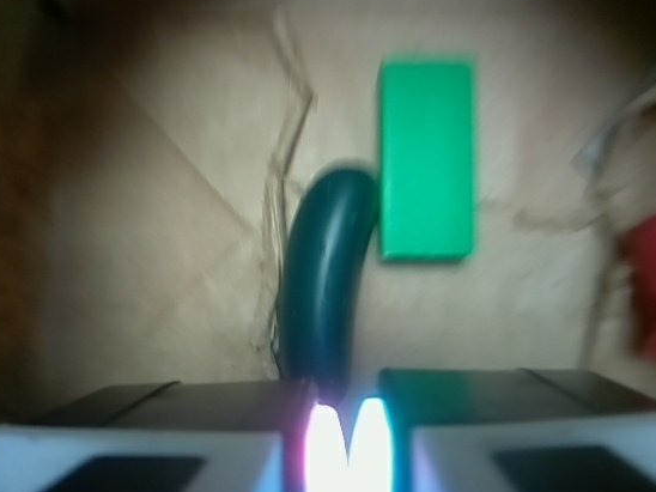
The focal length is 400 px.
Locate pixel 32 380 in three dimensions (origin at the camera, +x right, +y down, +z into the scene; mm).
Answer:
(-110, 50, 138)

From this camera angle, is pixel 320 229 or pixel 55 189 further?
pixel 55 189

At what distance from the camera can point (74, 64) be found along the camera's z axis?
142 millimetres

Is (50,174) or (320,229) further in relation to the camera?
(50,174)

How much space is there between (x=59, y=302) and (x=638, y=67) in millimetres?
219

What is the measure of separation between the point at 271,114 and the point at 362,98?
0.031 meters

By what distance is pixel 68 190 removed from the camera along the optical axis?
141mm

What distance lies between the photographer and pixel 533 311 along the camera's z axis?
4.93 inches

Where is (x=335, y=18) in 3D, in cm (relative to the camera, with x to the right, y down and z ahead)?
(0.3, -7.8, 13.5)

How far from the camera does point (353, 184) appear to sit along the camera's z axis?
4.57 inches

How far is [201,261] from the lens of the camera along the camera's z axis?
0.136 m

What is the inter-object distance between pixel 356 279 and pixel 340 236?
1.4cm

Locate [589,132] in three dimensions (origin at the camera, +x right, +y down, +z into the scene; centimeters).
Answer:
(8.6, -3.8, 12.6)

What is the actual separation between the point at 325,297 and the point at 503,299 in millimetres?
60

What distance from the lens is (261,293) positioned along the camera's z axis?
0.436ft

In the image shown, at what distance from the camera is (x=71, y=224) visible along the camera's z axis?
0.460ft

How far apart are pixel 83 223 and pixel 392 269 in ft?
0.366

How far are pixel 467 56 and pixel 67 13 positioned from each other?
0.140 m

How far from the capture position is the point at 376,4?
0.134 meters

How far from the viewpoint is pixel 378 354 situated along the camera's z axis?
128mm
